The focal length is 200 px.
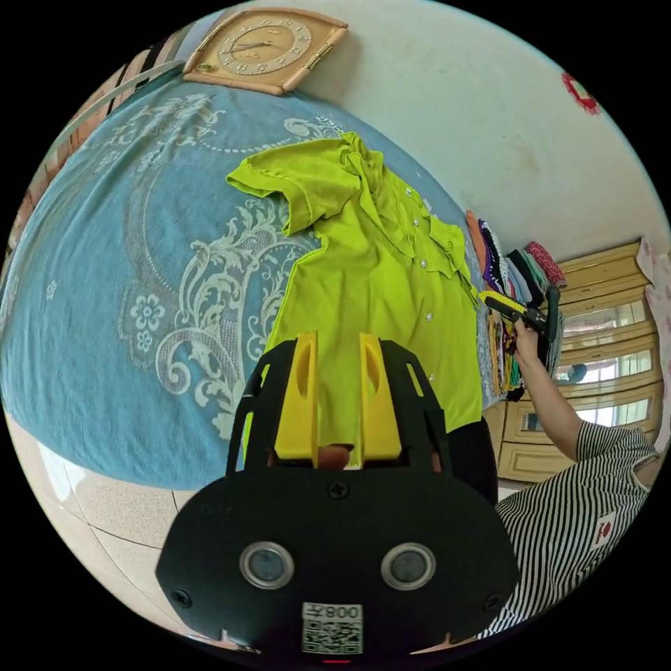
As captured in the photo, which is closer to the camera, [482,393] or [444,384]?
[444,384]

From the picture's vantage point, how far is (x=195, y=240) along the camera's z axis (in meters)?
0.21

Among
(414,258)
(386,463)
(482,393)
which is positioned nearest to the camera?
(386,463)

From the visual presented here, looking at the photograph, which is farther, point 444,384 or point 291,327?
point 444,384

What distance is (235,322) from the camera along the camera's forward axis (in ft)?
0.76

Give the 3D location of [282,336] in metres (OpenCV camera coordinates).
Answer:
(-0.074, -0.008, 0.260)

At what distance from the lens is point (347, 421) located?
0.30 m

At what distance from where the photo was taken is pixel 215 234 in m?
0.23

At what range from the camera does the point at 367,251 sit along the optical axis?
0.32 metres

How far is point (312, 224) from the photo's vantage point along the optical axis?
0.31m

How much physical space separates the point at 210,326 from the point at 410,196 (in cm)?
69.6

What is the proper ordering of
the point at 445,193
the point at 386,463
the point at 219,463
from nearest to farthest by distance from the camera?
the point at 386,463 < the point at 219,463 < the point at 445,193

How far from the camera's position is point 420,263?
1.596 feet

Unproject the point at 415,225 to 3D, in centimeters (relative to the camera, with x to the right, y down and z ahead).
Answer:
(23.8, -35.6, 51.1)

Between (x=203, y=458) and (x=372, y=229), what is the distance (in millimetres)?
509

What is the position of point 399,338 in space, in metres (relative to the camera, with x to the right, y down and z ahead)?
(0.127, -0.008, 0.392)

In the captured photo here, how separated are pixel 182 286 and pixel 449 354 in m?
0.61

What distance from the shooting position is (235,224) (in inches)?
9.54

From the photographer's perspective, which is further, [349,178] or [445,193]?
[445,193]

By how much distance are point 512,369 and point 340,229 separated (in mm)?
962

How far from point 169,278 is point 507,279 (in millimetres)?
1358

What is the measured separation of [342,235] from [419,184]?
0.64 metres

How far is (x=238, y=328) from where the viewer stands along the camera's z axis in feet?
0.77
